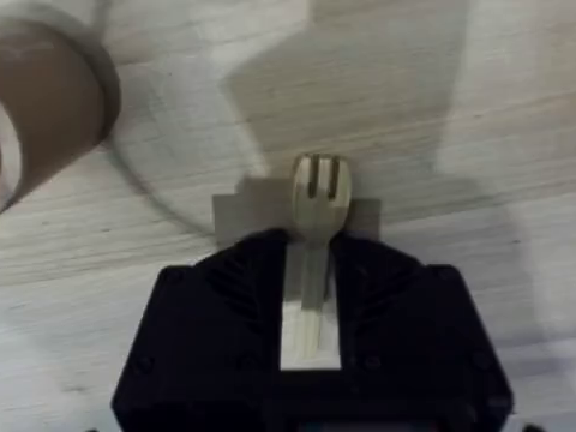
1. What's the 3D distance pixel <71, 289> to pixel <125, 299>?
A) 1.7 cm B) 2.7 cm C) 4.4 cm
B
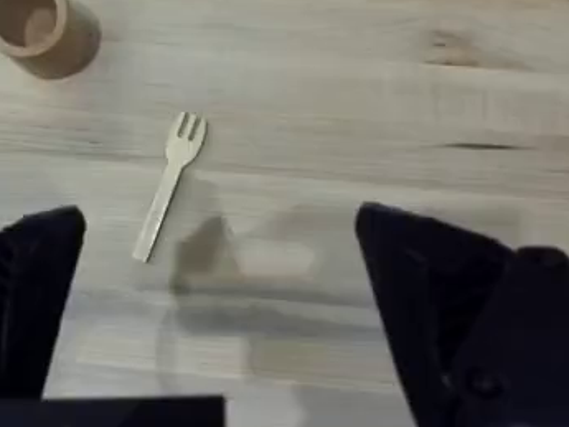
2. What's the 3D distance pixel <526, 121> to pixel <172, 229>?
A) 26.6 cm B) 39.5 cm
A
